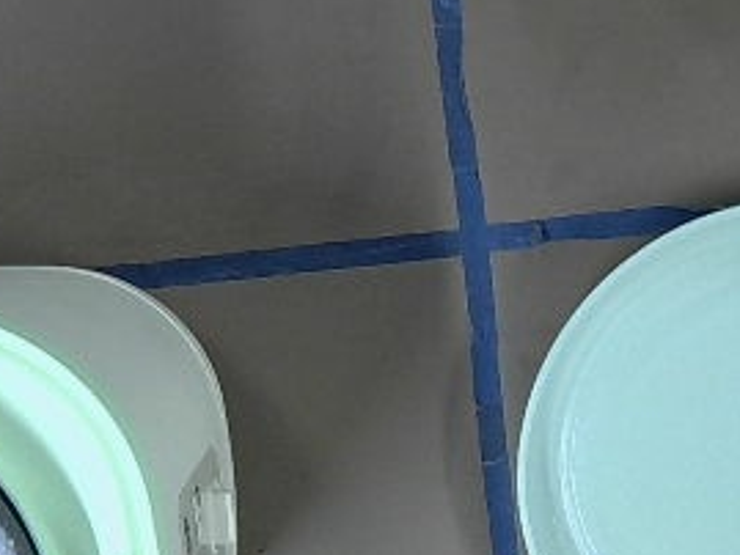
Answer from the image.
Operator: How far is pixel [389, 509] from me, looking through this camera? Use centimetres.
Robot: 48.6cm.
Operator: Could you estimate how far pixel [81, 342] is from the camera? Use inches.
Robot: 13.9in.
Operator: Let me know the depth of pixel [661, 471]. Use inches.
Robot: 18.3in.
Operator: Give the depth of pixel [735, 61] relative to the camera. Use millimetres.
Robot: 456mm.
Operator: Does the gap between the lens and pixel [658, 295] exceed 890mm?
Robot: No.
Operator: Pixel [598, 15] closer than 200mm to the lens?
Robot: No.
